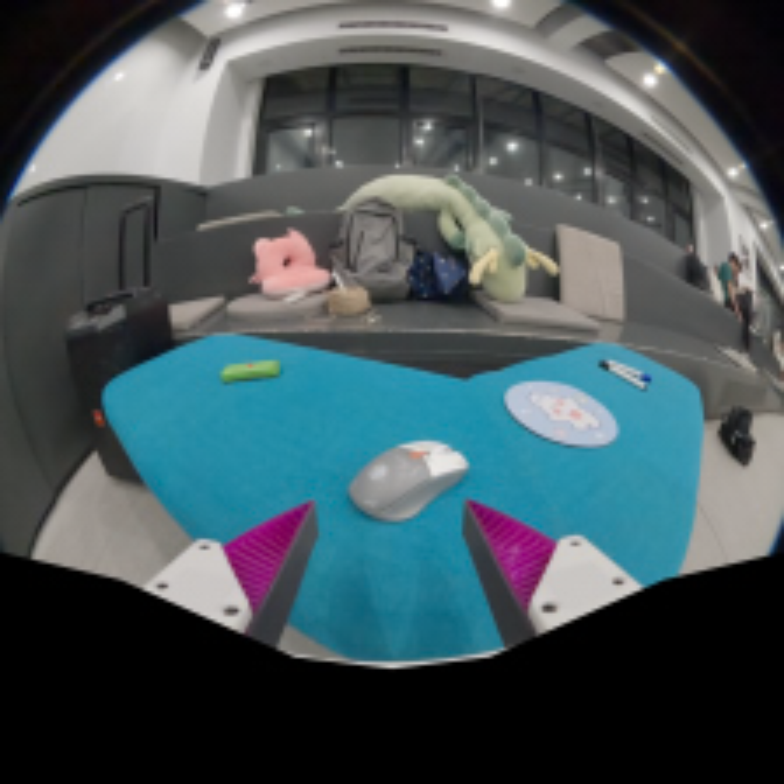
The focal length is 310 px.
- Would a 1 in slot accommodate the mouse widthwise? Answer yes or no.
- No
